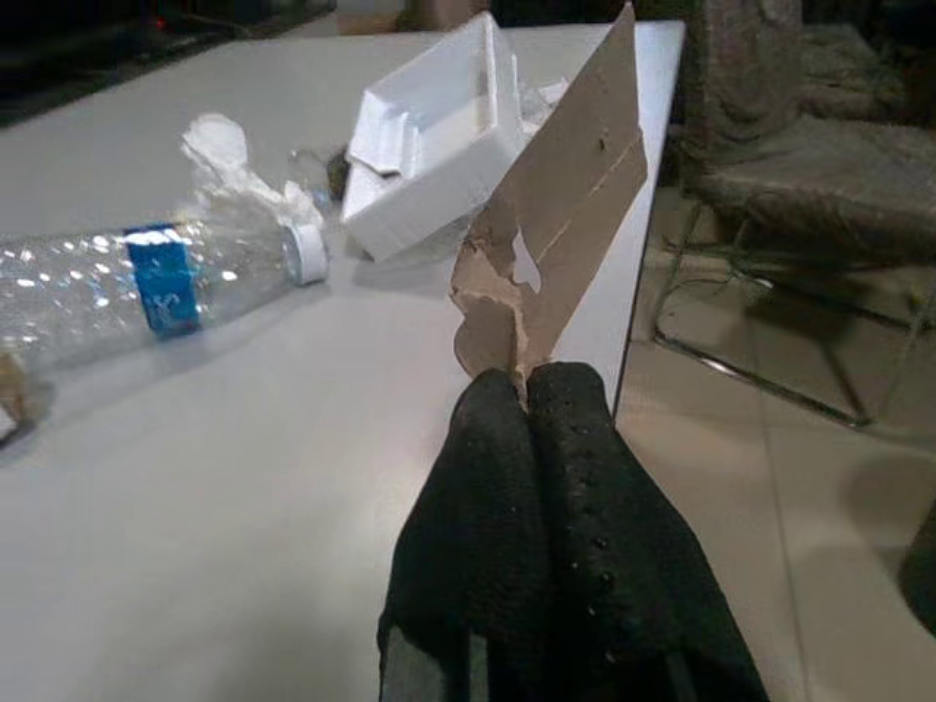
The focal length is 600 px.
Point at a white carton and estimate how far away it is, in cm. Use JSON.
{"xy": [436, 139], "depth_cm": 37.4}
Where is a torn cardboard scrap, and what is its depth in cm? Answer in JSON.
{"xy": [566, 193], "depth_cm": 12.8}
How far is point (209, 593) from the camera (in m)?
0.184
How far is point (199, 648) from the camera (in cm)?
17.0
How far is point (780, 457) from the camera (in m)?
1.011
